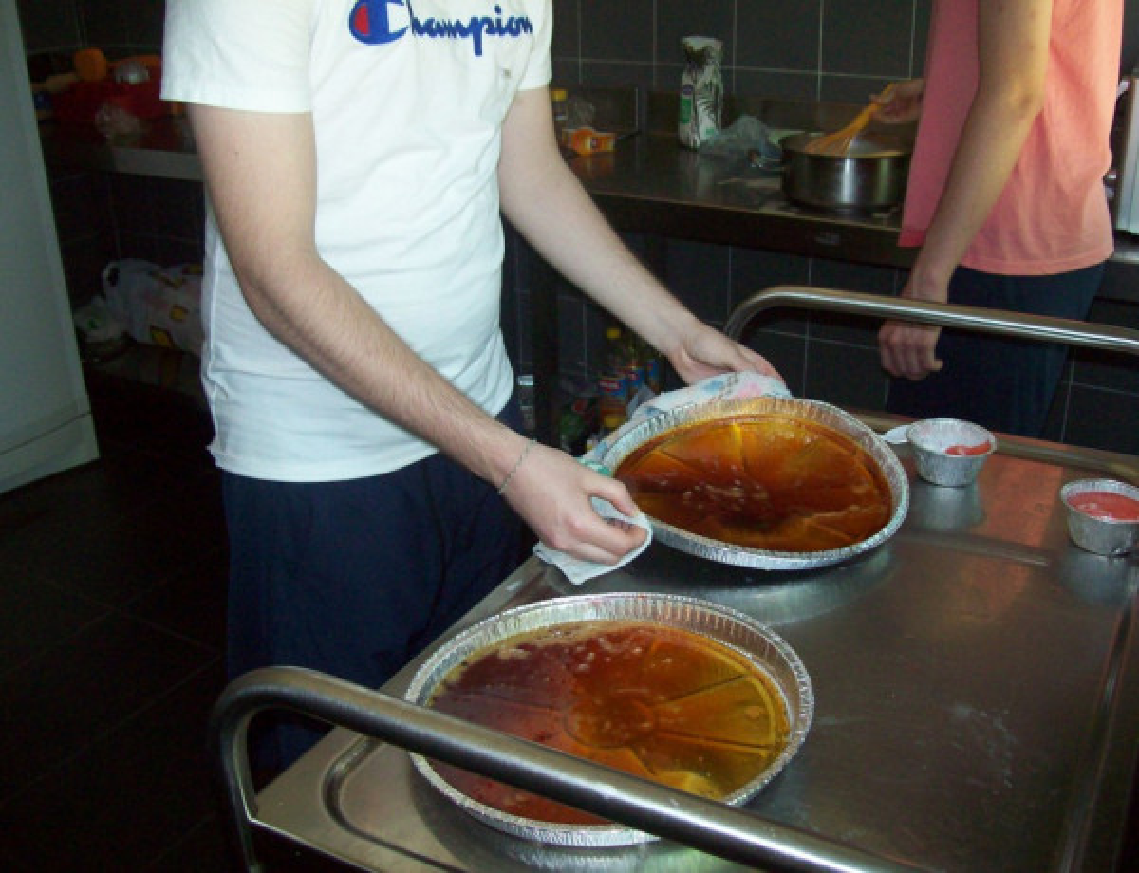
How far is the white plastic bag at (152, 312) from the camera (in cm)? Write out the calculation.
Edges: (103, 294), (201, 294)
Real span ≈ 28.9 cm
Span in the image = 201 - 103 = 98 px
Focal length ≈ 1190 px
Distance from the camera = focal length * real span / span in the image = 1190 * 28.9 / 98 = 350.9 cm
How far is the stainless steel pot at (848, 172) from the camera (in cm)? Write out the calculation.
Edges: (781, 172), (908, 172)
Real span ≈ 24.1 cm
Span in the image = 908 - 781 = 127 px
Distance from the camera = focal length * real span / span in the image = 1190 * 24.1 / 127 = 225.8 cm
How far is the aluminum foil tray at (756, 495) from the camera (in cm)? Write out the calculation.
Edges: (611, 475), (907, 475)
Real span ≈ 31.6 cm
Span in the image = 907 - 611 = 296 px
Distance from the camera = focal length * real span / span in the image = 1190 * 31.6 / 296 = 127.0 cm
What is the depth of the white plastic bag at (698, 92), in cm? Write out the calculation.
Edges: (701, 35), (696, 150)
Real span ≈ 26.4 cm
Span in the image = sqrt((701 - 696)^2 + (150 - 35)^2) = 115 px
Distance from the camera = focal length * real span / span in the image = 1190 * 26.4 / 115 = 273.2 cm
